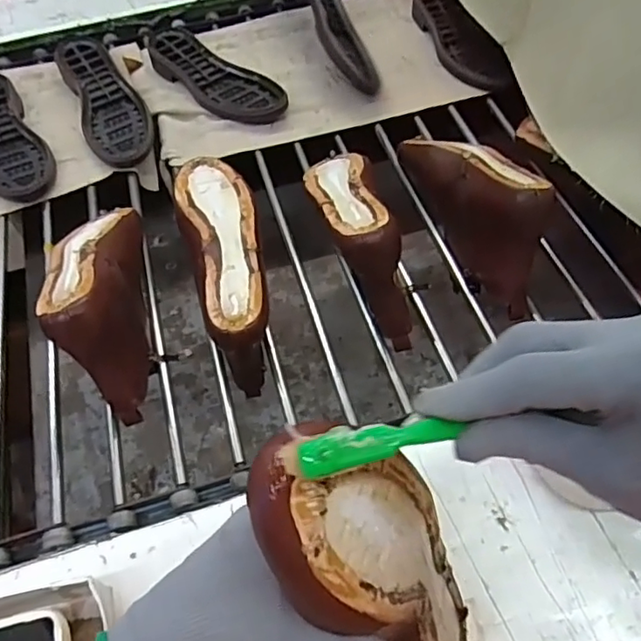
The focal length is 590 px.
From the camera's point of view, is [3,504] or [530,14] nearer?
[3,504]

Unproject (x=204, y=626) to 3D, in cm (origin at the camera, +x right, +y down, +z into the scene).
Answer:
(-5.4, 14.4, 27.7)

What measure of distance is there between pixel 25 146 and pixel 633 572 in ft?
2.880

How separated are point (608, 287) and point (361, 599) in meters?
0.555

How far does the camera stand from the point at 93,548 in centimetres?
50.2

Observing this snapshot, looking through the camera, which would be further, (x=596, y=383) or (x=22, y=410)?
(x=22, y=410)

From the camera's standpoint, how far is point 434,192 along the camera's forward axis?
717 millimetres

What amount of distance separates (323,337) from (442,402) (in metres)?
0.413

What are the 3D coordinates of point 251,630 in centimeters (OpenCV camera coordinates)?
(-3.3, 14.6, 27.8)

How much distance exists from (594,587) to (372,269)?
0.334 m

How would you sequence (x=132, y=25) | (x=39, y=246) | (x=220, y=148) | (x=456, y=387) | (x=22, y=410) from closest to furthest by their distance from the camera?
(x=456, y=387), (x=22, y=410), (x=39, y=246), (x=220, y=148), (x=132, y=25)

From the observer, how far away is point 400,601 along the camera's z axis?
0.946 feet

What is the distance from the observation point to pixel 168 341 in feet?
2.779

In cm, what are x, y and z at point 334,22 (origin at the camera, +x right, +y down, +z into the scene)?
(2.2, -45.4, 90.0)

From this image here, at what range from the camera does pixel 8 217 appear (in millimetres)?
778

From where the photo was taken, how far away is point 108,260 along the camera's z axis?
2.003 feet

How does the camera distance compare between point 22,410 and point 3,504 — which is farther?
point 22,410

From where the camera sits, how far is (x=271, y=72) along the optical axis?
92.8cm

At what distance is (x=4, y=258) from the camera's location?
2.429 feet

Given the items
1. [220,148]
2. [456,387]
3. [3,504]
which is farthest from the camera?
[220,148]

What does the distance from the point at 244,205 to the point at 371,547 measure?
1.520 ft

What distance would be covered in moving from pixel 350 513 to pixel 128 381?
385 millimetres

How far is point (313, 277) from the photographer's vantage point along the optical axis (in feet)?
3.029
